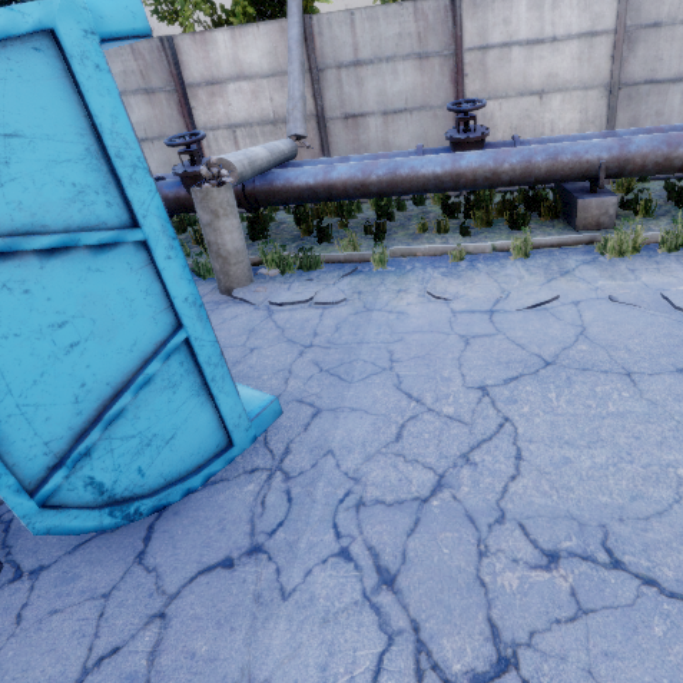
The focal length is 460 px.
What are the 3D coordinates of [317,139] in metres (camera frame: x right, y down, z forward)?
(-0.50, -4.37, 9.61)

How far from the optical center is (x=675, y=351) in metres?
3.70

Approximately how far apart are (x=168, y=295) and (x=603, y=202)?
20.6ft

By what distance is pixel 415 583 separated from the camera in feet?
8.00

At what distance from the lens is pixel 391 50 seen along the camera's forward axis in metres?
8.44

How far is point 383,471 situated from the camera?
10.3 feet

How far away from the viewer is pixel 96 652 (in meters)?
2.47

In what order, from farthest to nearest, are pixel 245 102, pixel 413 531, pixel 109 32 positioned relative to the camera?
pixel 245 102, pixel 413 531, pixel 109 32

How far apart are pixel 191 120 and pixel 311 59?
116 inches

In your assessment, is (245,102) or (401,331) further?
(245,102)

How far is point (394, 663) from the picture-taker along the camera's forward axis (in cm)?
215

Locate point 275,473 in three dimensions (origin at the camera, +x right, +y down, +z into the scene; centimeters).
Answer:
(-43, 89, 329)

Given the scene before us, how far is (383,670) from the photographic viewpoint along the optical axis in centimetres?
214

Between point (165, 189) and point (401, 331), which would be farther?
point (165, 189)

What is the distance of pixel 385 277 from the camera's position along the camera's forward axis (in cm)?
611

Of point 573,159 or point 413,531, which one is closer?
point 413,531

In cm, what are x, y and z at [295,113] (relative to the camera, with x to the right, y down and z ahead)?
(-82, -420, 819)

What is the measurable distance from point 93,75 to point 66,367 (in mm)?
1438

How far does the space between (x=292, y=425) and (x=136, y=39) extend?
8.80 ft

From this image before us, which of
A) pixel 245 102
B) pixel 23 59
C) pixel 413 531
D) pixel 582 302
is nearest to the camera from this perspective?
pixel 23 59

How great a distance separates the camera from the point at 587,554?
2382 mm

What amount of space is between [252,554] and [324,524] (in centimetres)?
42

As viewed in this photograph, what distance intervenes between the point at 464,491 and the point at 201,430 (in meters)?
1.77
